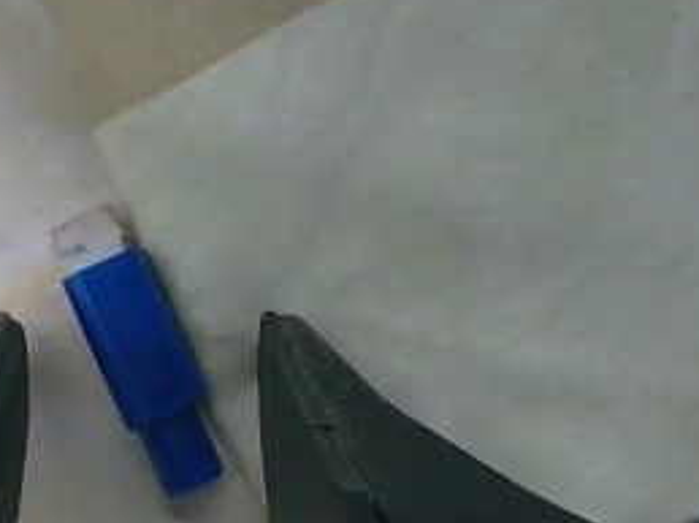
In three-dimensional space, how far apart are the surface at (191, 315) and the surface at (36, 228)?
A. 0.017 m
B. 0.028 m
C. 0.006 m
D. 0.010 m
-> B
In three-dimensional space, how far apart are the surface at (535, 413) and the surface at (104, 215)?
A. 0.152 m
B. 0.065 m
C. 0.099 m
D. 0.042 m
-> B
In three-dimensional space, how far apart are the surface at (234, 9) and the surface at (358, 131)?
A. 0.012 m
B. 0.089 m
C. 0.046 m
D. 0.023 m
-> D
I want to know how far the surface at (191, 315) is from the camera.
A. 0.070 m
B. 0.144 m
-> B
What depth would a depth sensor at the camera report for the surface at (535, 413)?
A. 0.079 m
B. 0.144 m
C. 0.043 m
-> B
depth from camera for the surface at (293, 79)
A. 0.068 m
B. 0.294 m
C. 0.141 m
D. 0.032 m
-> C
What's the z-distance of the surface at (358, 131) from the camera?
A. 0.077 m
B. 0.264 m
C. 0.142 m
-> C
